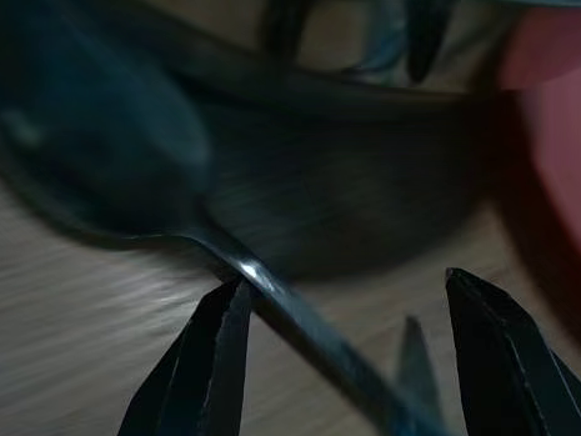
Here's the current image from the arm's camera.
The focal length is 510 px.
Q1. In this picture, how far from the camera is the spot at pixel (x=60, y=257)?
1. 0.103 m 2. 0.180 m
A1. 1

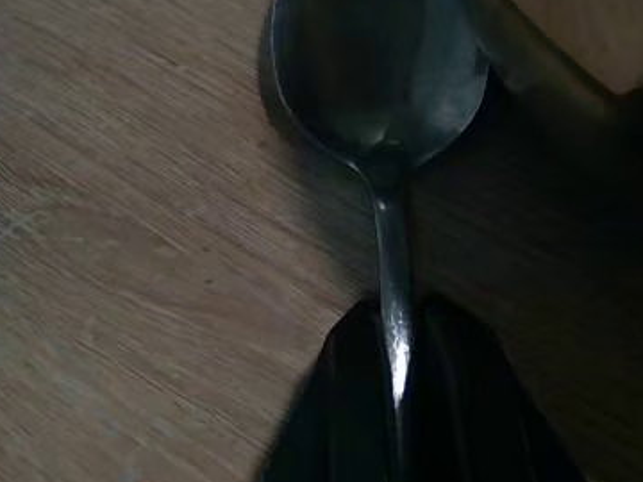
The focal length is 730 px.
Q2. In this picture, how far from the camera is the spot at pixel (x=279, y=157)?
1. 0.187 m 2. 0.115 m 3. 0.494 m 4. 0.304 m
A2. 2

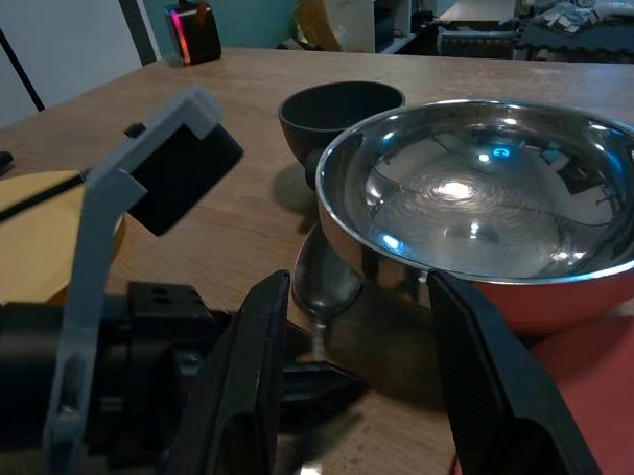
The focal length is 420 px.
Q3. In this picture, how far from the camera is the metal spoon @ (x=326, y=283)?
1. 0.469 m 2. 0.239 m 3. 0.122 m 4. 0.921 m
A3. 2

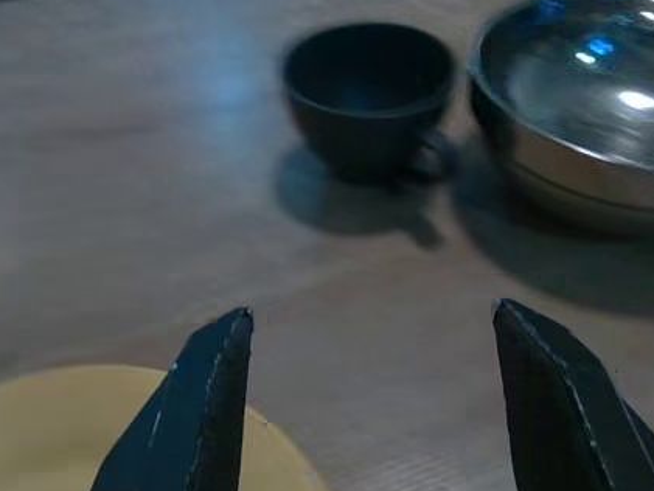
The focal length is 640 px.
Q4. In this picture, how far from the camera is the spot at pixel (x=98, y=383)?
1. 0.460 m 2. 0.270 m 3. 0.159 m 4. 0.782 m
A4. 2

